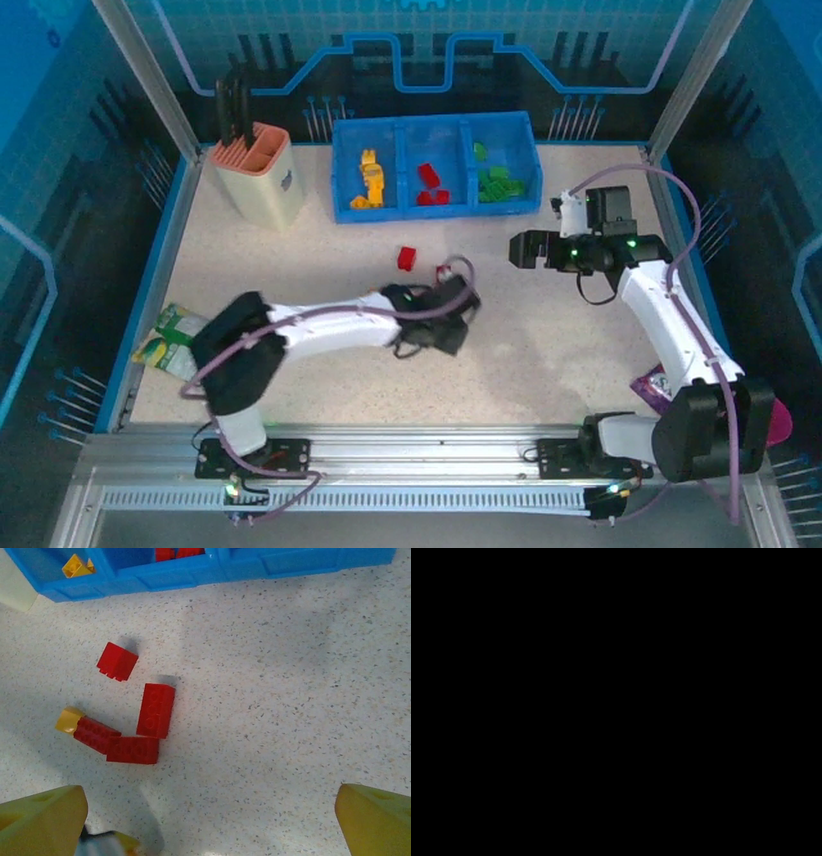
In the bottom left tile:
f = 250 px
Tell me which way, left or right, the TCP should go for the blue three-part tray at (193, 577).
Answer: left
From this vantage point, how far off is the blue three-part tray at (193, 577) in cm? Digits only.
Answer: 28.5
